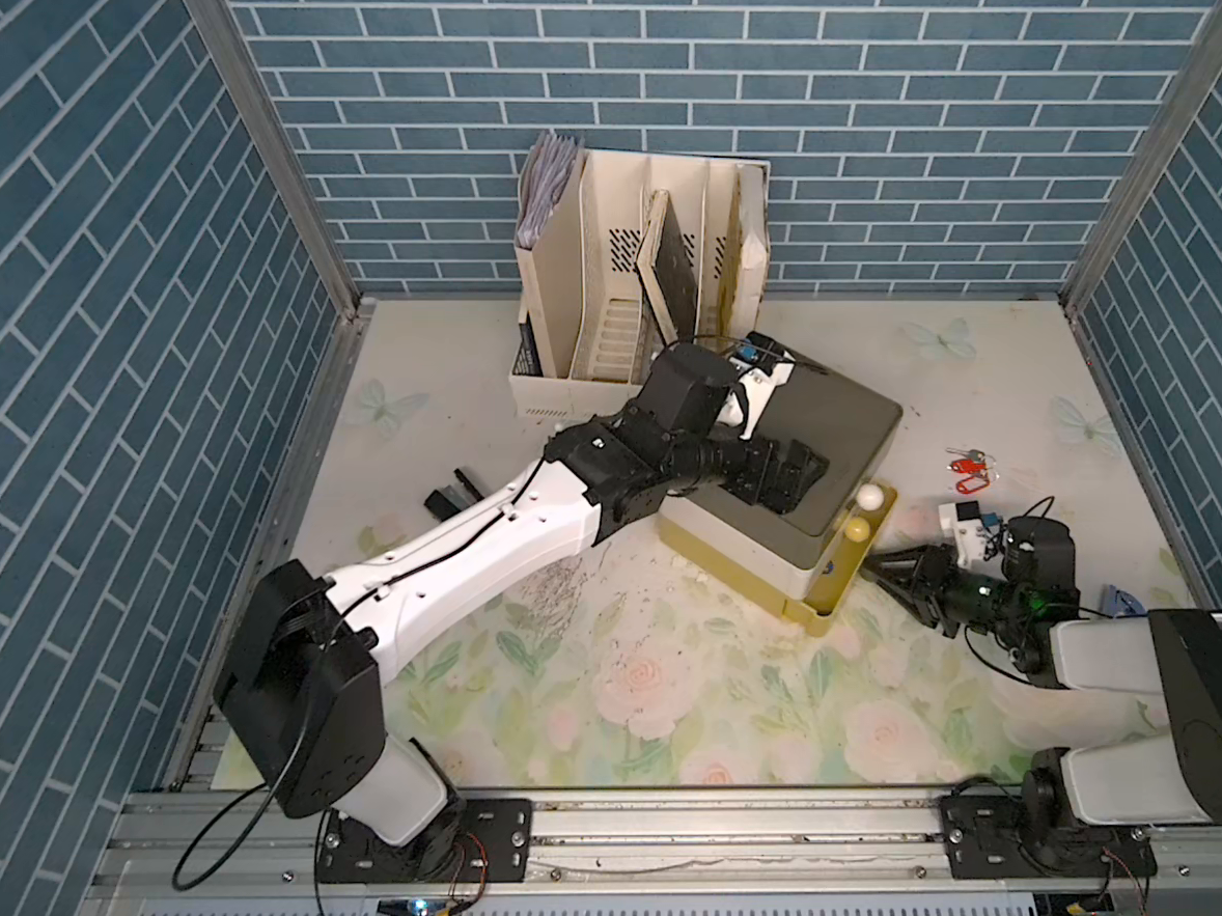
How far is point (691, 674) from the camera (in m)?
0.862
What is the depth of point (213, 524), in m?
0.921
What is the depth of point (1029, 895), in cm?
73.2
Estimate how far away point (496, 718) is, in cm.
83.3
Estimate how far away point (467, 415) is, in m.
1.091
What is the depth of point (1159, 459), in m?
1.079
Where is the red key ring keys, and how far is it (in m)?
(973, 463), 1.049 m
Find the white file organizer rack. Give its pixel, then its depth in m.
(638, 255), 0.993 m
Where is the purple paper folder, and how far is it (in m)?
(550, 164), 0.965 m
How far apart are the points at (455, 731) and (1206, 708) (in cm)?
69.6
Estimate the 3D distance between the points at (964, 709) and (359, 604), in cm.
67.7
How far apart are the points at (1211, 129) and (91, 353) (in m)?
1.286
